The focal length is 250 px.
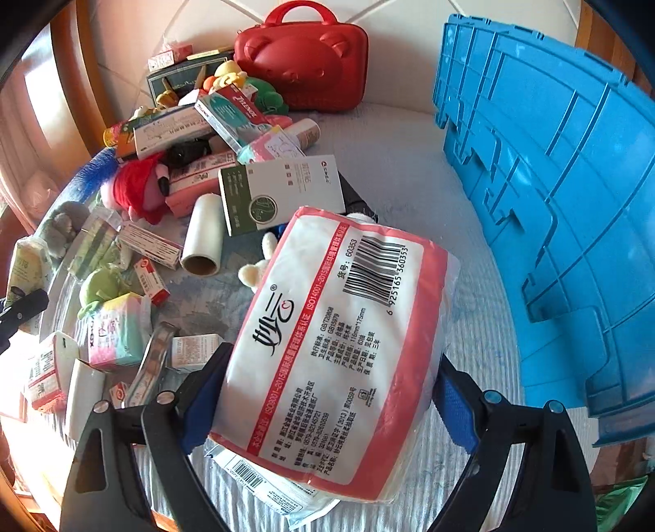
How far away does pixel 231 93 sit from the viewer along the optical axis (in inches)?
10.85

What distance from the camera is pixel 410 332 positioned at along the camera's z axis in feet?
0.304

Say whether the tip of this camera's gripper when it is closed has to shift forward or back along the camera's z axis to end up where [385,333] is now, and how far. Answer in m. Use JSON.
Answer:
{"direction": "back", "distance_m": 0.036}

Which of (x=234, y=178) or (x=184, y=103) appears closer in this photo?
(x=234, y=178)

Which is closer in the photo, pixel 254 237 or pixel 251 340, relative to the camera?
pixel 251 340

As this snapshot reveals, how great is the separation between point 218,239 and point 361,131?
1.255ft

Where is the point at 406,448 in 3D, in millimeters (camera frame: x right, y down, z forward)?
(30, 65, 77)

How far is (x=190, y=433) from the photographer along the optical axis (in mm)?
61

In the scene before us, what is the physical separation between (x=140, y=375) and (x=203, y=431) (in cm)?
16.1

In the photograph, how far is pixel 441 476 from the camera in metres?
0.168

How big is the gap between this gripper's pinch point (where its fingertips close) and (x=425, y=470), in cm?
17.8

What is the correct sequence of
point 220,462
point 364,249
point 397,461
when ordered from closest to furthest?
point 397,461, point 364,249, point 220,462

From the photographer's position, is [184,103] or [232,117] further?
[184,103]

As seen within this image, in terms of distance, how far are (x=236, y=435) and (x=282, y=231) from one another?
0.216 meters

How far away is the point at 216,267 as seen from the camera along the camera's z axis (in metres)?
0.265

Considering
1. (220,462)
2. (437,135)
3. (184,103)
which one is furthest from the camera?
(437,135)

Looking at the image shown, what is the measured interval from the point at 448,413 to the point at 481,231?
0.334m

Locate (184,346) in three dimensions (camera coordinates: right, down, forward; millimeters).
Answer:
(-132, 63, 202)

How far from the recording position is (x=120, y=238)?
245mm

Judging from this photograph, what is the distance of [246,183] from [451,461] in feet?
1.160

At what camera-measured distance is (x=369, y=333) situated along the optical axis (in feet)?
0.304

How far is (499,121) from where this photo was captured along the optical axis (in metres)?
0.185

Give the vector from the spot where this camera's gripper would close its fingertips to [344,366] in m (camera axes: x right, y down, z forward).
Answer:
(0.005, -0.004, -0.041)

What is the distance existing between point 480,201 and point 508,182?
142 mm

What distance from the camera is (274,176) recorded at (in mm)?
253

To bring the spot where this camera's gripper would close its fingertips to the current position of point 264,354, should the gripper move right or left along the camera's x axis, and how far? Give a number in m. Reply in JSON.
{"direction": "left", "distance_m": 0.025}

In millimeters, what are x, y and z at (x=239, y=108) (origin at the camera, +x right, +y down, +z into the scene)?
(-126, -245, 288)
